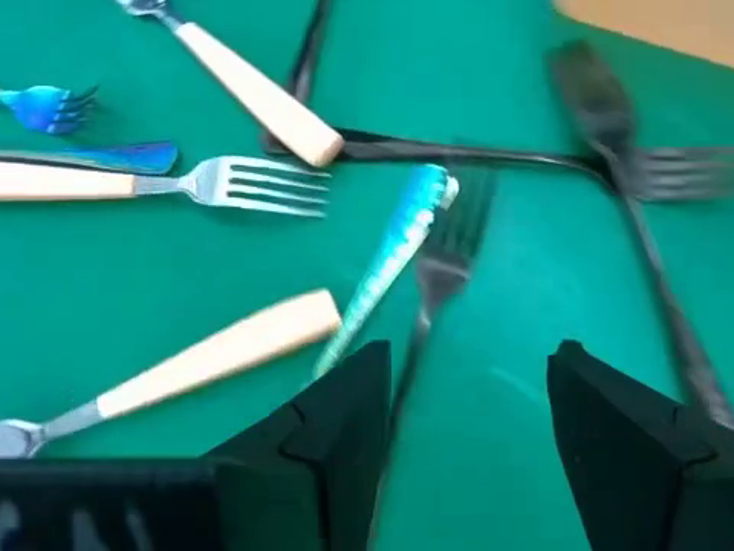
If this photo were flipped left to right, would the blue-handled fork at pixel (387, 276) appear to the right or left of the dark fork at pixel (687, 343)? right
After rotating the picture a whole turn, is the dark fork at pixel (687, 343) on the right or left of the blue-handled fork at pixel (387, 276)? right
